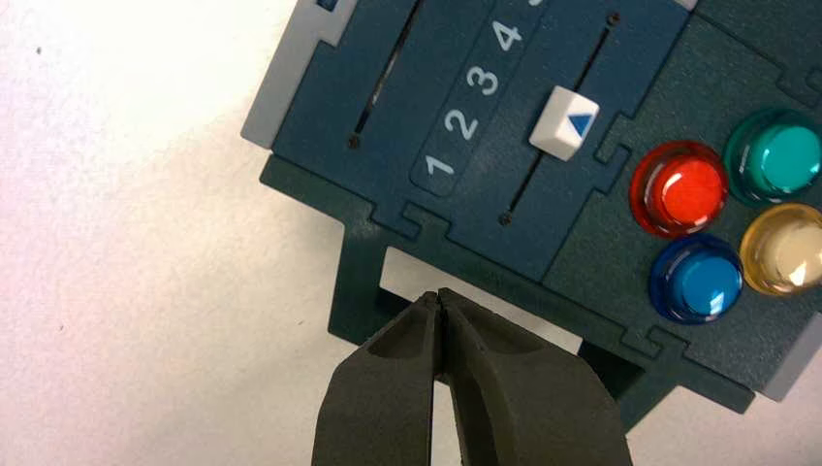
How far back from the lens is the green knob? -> 13.6 cm
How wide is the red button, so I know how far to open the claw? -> 3.0 cm
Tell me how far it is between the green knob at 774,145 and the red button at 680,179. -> 3.2 cm
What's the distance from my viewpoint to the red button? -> 13.6 cm
